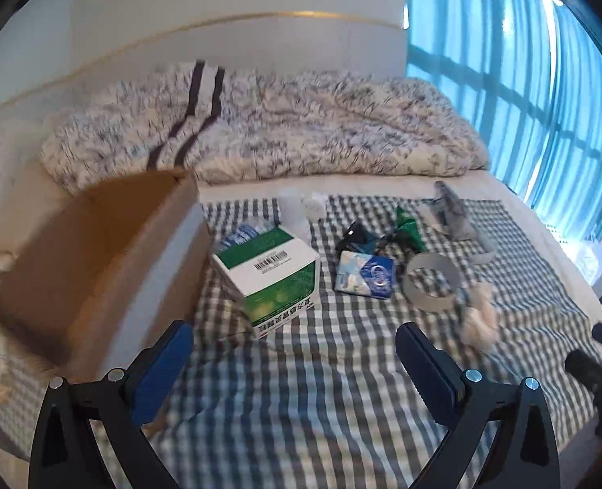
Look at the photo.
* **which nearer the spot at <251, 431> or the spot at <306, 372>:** The spot at <251, 431>.
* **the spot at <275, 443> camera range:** 0.166 m.
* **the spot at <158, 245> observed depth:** 0.194 m.
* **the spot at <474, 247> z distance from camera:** 0.380 m.
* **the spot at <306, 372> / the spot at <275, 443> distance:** 0.083 m.
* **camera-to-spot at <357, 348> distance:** 0.248 m.
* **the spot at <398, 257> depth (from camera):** 0.365 m.
